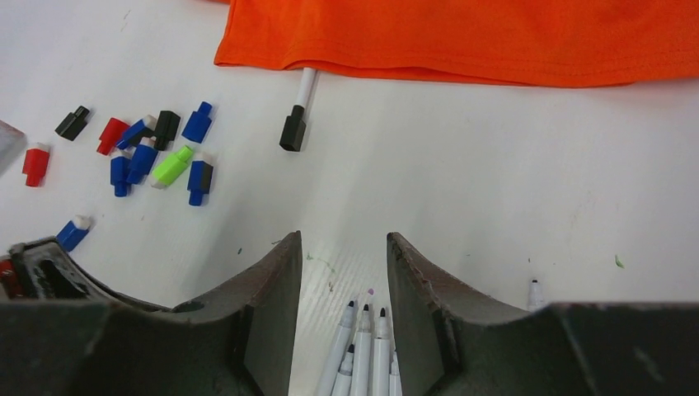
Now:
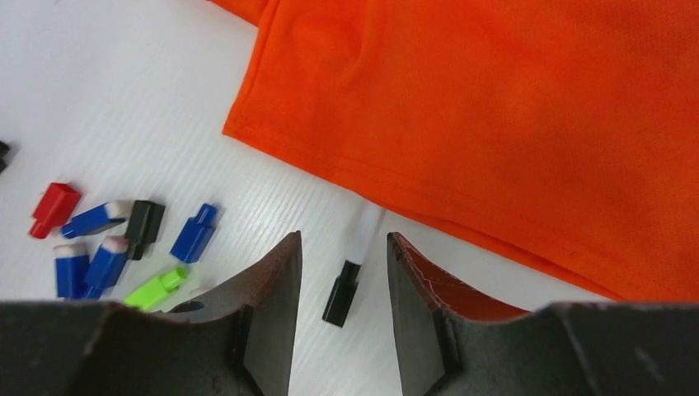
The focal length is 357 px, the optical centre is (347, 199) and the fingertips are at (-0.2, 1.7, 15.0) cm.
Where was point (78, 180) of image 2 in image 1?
[128, 118]
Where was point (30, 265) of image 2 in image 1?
[97, 175]
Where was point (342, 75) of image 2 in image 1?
[282, 10]
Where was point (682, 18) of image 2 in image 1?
out of view
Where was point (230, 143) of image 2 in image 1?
[219, 69]
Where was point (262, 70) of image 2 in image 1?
[234, 21]
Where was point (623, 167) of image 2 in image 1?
out of view
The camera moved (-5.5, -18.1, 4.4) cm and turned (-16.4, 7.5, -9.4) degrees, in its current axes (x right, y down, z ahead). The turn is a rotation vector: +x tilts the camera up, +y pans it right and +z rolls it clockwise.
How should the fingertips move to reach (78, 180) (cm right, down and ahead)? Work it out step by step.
In image 1: (128, 118)
Lens distortion: small
Without the rotation = (128, 118) rotated by (16.4, -7.5, 9.4) degrees = (49, -67)
Shift in y = -67 - 180 = -247 px
Pixels from centre = -67 - 199 = -266 px
Depth = (focal length · move down - pixels from centre · move ahead) / shift = (357 · (-18.1) - (-266) · 4.4) / (-247) = (-6461.7 - (-1170.4)) / (-247) = -5291.3 / (-247) = 21.4 cm
Right of the camera ≈ -16.3 cm
Down from the camera ≈ -1.2 cm
From the fingertips = (right, down, depth) - fingertips = (-16.3, -1.2, 21.4) - (-0.2, 1.7, 15.0) = (-16.1, -2.9, 6.4) cm
Would the fingertips close on that exact spot? no
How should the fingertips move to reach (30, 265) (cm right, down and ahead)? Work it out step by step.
In image 1: (97, 175)
Lens distortion: small
Without the rotation = (97, 175) rotated by (16.4, -7.5, 9.4) degrees = (11, 3)
Shift in y = 3 - 265 = -262 px
Pixels from centre = 3 - 199 = -196 px
Depth = (focal length · move down - pixels from centre · move ahead) / shift = (357 · (-18.1) - (-196) · 4.4) / (-262) = (-6461.7 - (-862.4)) / (-262) = -5599.3 / (-262) = 21.4 cm
Right of the camera ≈ -19.2 cm
Down from the camera ≈ 4.0 cm
From the fingertips = (right, down, depth) - fingertips = (-19.2, 4.0, 21.4) - (-0.2, 1.7, 15.0) = (-19.0, 2.3, 6.4) cm
Would the fingertips close on that exact spot? no
